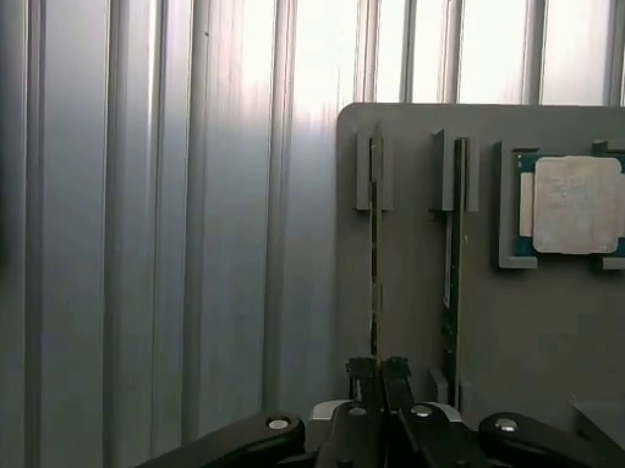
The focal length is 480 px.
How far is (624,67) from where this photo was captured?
0.218 m

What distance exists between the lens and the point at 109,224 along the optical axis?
0.785 feet

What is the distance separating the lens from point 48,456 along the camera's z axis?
0.250m

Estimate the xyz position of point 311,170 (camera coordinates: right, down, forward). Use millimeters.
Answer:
(0, -30, 230)

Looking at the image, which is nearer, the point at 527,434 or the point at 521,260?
the point at 527,434

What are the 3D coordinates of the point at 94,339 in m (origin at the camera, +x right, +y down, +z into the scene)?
(-0.107, 0.052, 0.243)

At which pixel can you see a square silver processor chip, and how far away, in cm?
(581, 205), 20.4 cm

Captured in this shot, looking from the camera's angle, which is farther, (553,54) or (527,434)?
(553,54)

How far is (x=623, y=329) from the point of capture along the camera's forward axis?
21.9 centimetres

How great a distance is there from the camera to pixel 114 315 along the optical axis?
24.2 centimetres

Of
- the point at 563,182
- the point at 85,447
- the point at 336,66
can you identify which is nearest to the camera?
the point at 563,182

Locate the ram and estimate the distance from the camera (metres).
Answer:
[373,254], 0.222 metres

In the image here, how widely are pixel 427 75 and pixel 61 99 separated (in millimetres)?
176

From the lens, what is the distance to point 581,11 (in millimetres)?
218

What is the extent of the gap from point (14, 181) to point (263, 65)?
0.437 feet

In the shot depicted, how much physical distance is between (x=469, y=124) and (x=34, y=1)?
8.48 inches

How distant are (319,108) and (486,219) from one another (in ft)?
0.308

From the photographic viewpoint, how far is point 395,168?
22.1cm

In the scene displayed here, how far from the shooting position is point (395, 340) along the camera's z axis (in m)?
0.226
